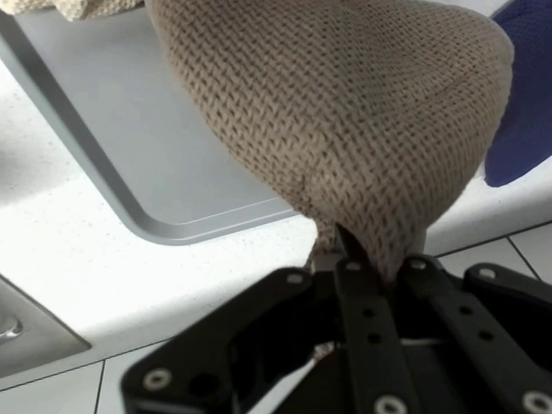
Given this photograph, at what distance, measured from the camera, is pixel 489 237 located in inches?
22.46

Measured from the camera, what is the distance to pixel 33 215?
43.9cm

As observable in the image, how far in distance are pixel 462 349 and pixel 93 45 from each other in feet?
1.118

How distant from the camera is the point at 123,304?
0.560 meters

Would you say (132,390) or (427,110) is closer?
(132,390)

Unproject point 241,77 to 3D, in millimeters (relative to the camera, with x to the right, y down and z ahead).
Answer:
(-12, -45, 145)

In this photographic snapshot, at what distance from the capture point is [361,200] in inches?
5.23

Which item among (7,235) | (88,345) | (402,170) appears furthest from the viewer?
(88,345)

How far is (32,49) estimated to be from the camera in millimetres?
324

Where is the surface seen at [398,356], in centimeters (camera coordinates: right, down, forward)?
(2.4, 2.9, 8.1)

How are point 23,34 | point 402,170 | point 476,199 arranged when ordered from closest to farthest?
point 402,170
point 23,34
point 476,199

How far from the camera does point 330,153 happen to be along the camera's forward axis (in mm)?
135

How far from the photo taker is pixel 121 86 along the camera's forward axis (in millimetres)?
355

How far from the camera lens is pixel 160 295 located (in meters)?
0.558

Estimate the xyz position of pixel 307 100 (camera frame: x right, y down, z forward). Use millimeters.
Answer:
(11, -35, 139)

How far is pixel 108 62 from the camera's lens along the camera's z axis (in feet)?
1.116

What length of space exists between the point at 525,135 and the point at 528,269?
22.5 cm

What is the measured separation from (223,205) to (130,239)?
0.116 metres

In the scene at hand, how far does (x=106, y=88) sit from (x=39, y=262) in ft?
0.800

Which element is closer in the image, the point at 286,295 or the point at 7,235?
the point at 286,295

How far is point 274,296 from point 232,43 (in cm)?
9.1

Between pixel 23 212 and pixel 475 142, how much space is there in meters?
0.437
